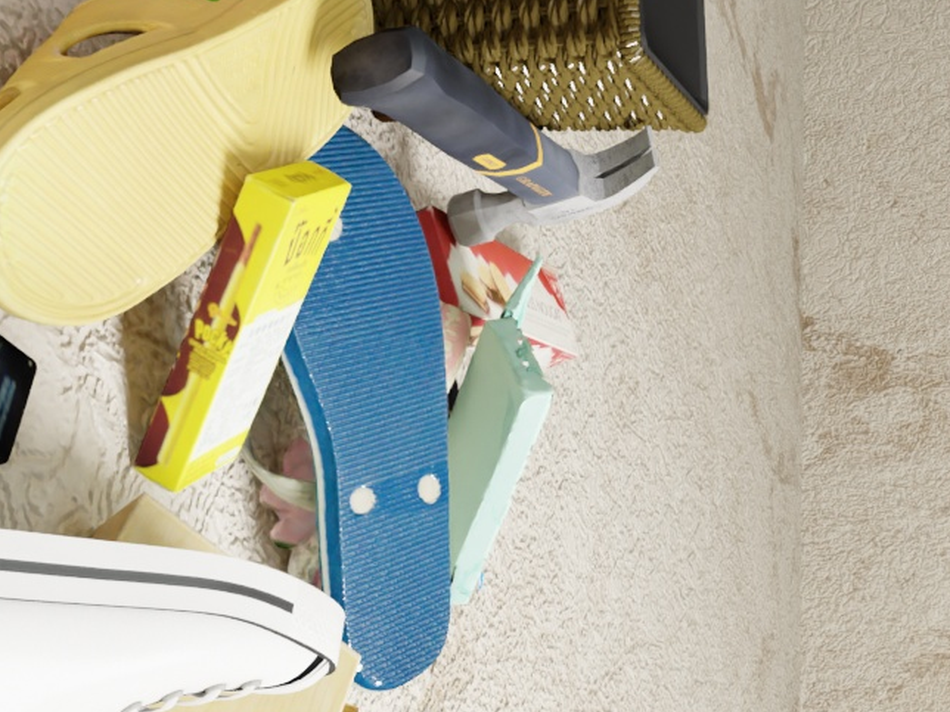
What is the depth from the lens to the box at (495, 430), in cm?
82.2
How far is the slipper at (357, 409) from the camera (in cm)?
69.7
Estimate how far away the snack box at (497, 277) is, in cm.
96.7
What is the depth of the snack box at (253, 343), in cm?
59.9
